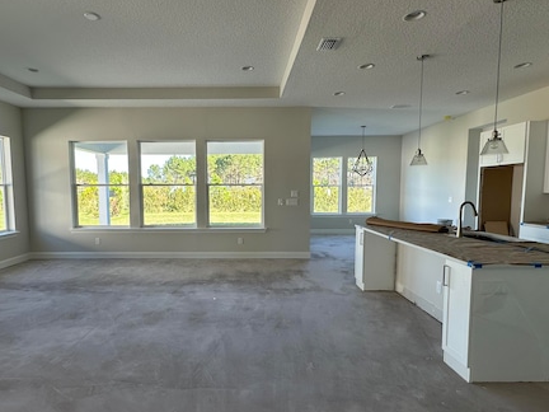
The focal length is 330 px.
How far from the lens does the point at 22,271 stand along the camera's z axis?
16.6 feet

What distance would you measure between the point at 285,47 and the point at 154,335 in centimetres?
352

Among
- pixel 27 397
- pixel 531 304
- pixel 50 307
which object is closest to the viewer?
pixel 27 397

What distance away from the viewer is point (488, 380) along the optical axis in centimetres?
245

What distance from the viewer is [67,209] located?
6.02 metres

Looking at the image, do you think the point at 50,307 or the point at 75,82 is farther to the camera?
the point at 75,82

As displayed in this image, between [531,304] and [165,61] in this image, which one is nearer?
[531,304]

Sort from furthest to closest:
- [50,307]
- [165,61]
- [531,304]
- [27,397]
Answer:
[165,61] > [50,307] > [531,304] > [27,397]

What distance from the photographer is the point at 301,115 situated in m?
6.34

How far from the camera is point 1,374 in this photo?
7.29ft

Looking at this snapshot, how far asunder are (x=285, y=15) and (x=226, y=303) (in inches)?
124

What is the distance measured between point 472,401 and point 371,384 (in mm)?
608

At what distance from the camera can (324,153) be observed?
32.3ft

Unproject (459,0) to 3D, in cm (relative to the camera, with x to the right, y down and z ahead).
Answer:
(139, -156, 272)

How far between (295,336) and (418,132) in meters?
7.51

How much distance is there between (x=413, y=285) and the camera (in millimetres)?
4053

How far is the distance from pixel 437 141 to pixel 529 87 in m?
2.85

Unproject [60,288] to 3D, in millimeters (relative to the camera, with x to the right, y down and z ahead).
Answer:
(-3008, 1151, 4273)

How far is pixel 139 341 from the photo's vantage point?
2837mm

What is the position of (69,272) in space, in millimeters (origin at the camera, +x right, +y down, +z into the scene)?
(-3403, 1106, 5064)

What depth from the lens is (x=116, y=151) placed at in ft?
20.2

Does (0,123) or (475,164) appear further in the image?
(475,164)

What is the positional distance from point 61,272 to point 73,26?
3.74m
